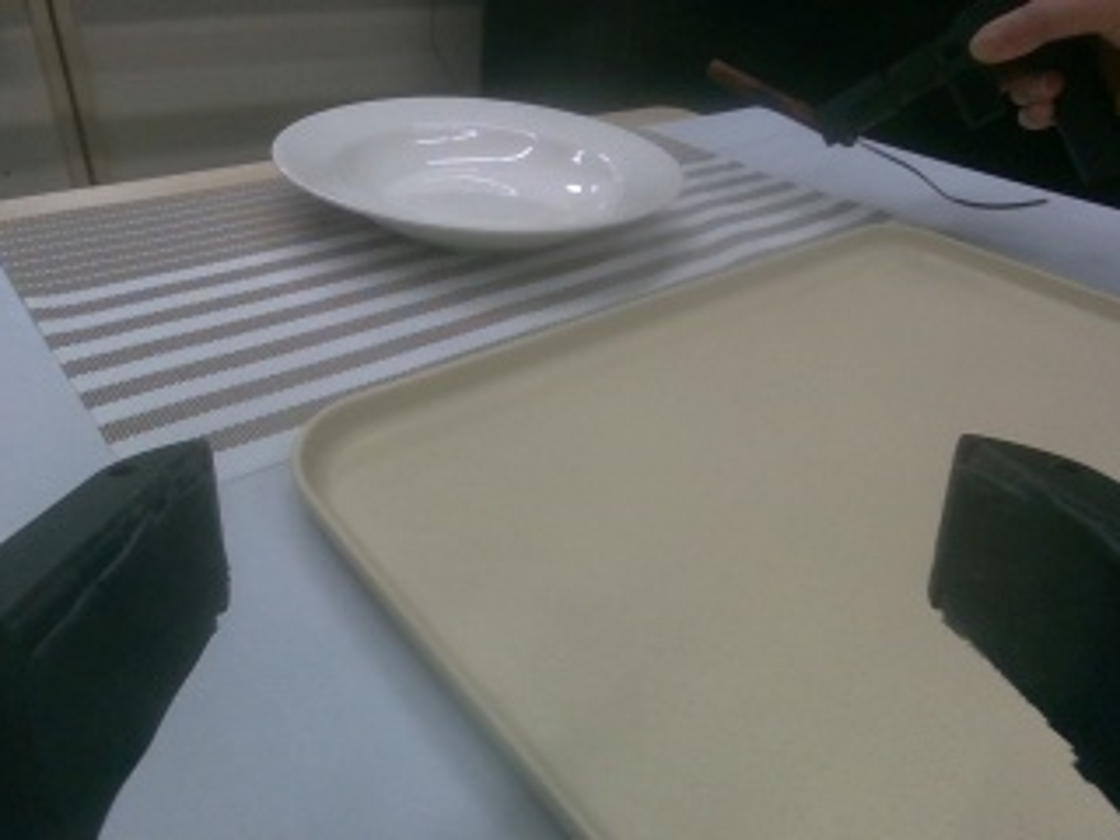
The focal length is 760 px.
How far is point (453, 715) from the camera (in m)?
0.171
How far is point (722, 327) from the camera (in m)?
0.326
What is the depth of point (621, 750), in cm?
16.4
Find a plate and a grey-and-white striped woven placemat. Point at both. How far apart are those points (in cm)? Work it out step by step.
Plate: at (481, 173), depth ≈ 45.0 cm
Grey-and-white striped woven placemat: at (229, 302), depth ≈ 31.7 cm
Gap across the image ≈ 14.1 cm
Depth gap = 45.0 − 31.7 = 13.3 cm
Distance = √(gap across the image² + depth gap²) = √(14.1² + 13.3²) = 19.4 cm
